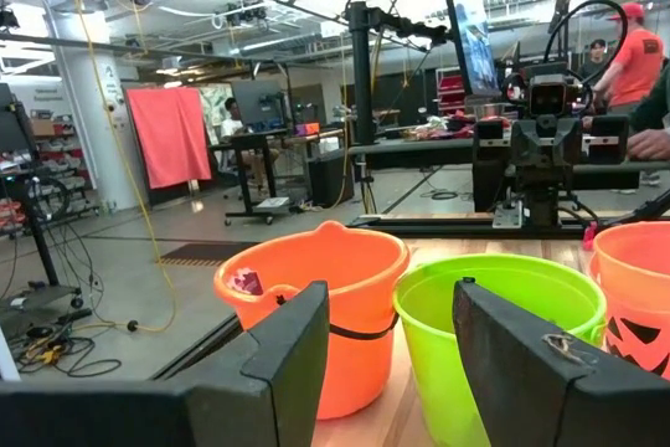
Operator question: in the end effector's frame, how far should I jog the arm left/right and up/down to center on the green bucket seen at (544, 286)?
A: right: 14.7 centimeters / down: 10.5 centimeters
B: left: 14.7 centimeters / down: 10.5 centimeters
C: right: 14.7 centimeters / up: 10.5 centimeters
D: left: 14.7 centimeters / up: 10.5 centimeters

A

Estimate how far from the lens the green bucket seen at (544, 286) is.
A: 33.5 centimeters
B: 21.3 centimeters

A

